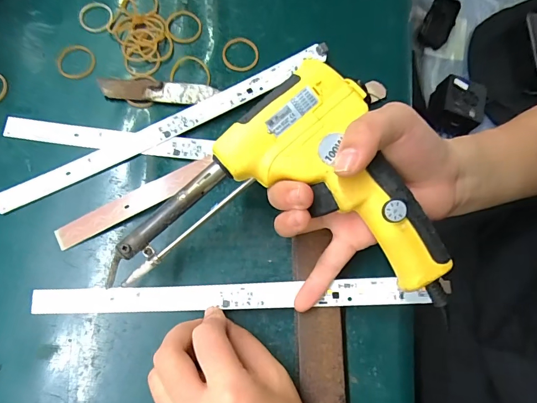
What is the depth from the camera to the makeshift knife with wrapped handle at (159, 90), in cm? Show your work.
Edge pixels: (99, 85), (219, 91)
Actual size across the line of sight ≈ 9.9 cm
Size in the image = sqrt((219 - 99)^2 + (91 - 85)^2) = 120 px
Focal length ≈ 370 px
Depth = focal length * actual size / size in the image = 370 * 9.9 / 120 = 30.5 cm
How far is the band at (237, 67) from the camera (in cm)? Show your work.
Edge pixels: (221, 55), (259, 54)
Actual size across the line of sight ≈ 3.2 cm
Size in the image = sqrt((259 - 221)^2 + (55 - 54)^2) = 38 px
Depth = focal length * actual size / size in the image = 370 * 3.2 / 38 = 31.2 cm
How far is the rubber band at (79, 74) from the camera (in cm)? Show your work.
Edge pixels: (56, 62), (96, 62)
Actual size across the line of sight ≈ 3.3 cm
Size in the image = 96 - 56 = 40 px
Depth = focal length * actual size / size in the image = 370 * 3.3 / 40 = 30.5 cm
